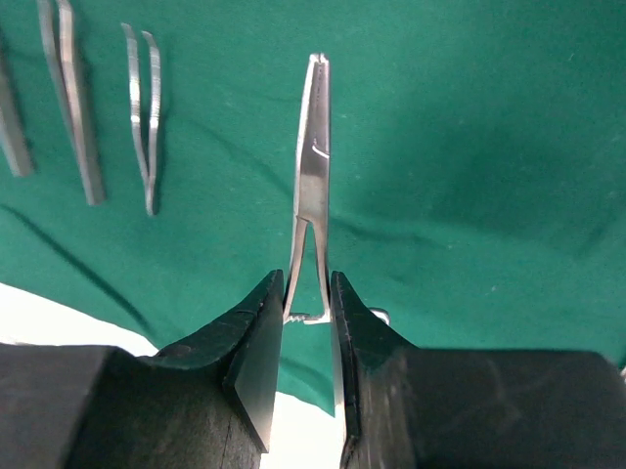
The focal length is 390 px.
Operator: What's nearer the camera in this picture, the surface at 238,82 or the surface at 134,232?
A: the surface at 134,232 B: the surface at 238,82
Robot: B
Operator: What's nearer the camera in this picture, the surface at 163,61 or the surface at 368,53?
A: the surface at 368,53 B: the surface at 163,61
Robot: A
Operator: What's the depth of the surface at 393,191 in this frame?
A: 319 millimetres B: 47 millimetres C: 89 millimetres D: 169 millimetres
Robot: D
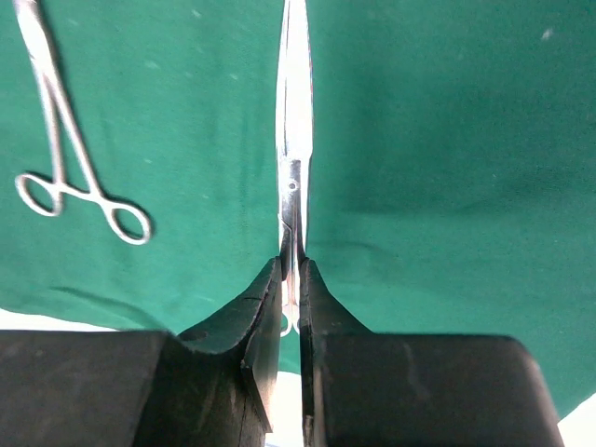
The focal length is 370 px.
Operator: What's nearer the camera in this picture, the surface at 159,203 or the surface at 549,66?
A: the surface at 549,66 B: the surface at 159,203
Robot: A
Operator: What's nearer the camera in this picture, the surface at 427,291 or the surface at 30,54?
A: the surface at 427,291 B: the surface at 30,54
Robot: B
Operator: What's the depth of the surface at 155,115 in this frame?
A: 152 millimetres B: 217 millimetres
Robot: A
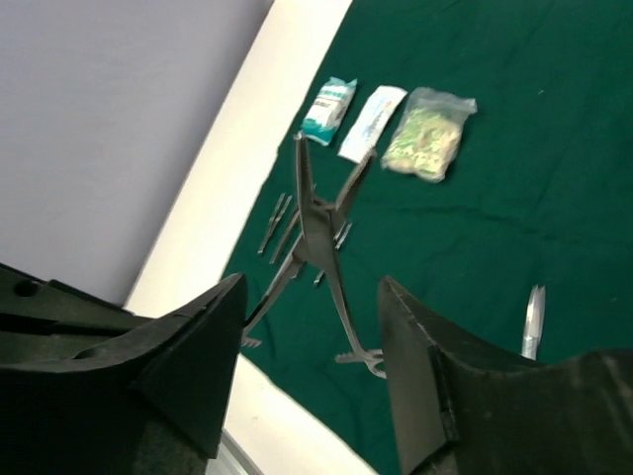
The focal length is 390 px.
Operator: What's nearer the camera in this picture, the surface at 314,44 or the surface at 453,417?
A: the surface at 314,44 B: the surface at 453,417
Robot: B
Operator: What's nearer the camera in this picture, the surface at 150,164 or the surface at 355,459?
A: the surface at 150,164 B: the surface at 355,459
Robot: B
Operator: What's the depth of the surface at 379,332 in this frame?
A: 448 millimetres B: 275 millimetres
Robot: A
